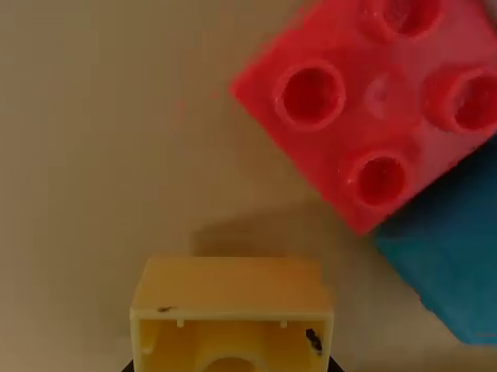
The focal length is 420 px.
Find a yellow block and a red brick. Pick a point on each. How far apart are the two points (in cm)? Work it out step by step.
Yellow block: at (231, 293), depth ≈ 7.0 cm
Red brick: at (389, 90), depth ≈ 5.7 cm
Difference across the image ≈ 3.7 cm
Depth difference = 7.0 - 5.7 = 1.3 cm
Total distance = sqrt(difference across the image^2 + depth difference^2) = sqrt(3.7^2 + 1.3^2) = 3.9 cm
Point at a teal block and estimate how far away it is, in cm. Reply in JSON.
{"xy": [485, 239], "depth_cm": 6.2}
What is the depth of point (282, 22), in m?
0.073
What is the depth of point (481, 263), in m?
0.066
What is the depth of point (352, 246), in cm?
9.0
